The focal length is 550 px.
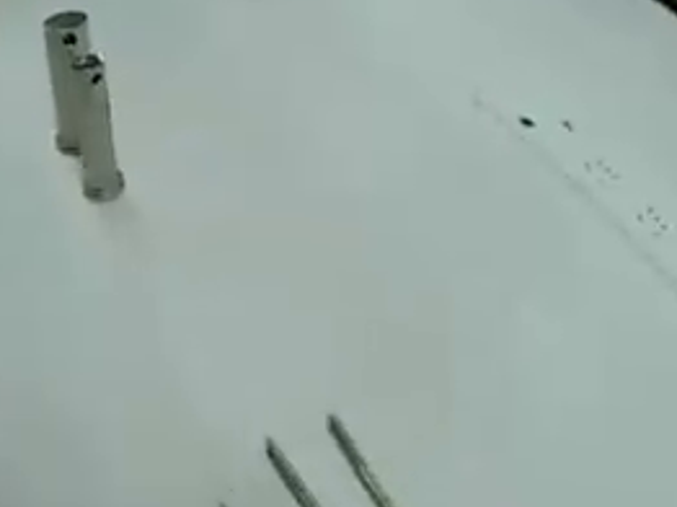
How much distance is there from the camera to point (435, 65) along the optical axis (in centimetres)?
34.1

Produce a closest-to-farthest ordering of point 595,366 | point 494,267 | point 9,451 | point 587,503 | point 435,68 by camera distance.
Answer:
point 9,451
point 587,503
point 595,366
point 494,267
point 435,68

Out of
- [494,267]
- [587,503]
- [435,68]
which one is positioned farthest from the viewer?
[435,68]

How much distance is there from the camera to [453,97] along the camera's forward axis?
0.32m

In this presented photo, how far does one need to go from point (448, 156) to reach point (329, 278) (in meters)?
0.11

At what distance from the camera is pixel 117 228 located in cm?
20.5

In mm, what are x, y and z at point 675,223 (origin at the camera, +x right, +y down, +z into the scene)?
(205, -21, 287)

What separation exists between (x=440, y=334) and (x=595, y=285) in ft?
0.30

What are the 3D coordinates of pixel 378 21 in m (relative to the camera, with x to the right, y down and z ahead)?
(0.032, -0.167, 0.372)

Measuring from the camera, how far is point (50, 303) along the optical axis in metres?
0.18

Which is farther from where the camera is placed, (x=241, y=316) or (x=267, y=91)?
(x=267, y=91)

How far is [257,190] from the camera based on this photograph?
23.3cm

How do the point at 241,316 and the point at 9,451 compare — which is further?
the point at 241,316

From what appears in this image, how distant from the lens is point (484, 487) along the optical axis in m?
0.16

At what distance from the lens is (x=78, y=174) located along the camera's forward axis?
0.22 metres

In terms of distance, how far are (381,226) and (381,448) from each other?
0.10 m

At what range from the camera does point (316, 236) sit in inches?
8.69

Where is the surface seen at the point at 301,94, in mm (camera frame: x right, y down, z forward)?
(-19, -86, 288)

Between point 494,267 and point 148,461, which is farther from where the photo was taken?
point 494,267

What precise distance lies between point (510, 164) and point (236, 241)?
0.513 ft

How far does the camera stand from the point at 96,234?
20.1 cm

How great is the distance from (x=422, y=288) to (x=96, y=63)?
14.9cm

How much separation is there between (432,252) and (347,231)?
0.120 ft
